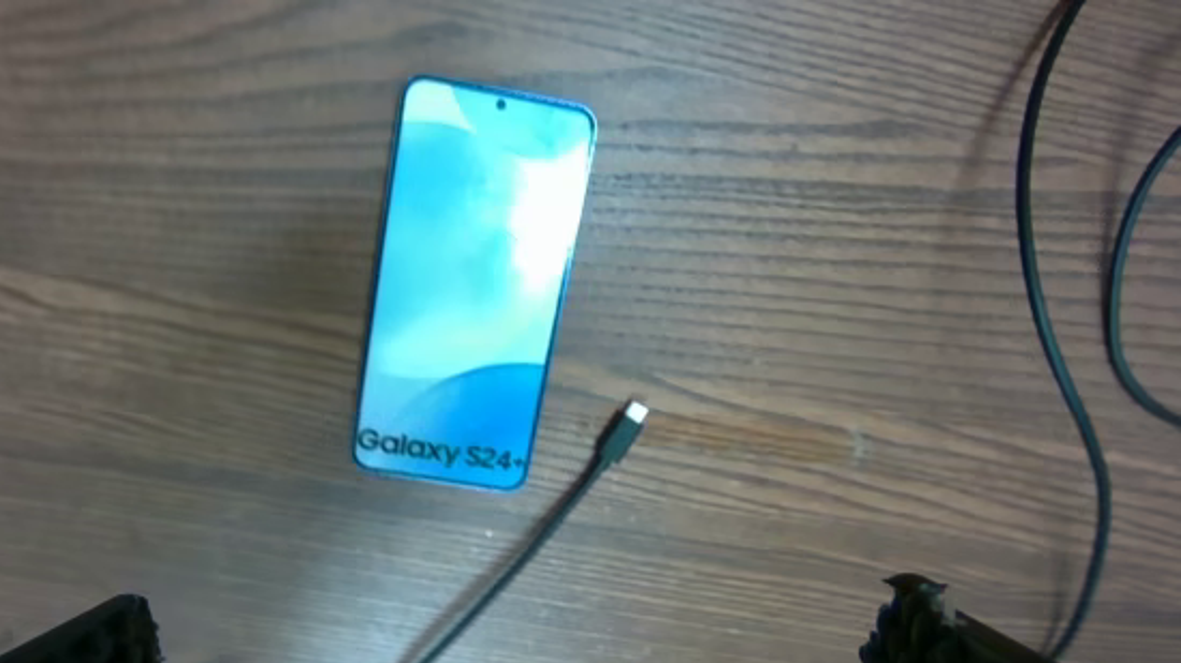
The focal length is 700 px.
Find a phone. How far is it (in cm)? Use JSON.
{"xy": [490, 142], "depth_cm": 26.4}
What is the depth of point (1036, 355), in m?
0.31
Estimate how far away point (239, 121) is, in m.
0.27
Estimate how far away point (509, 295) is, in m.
0.28
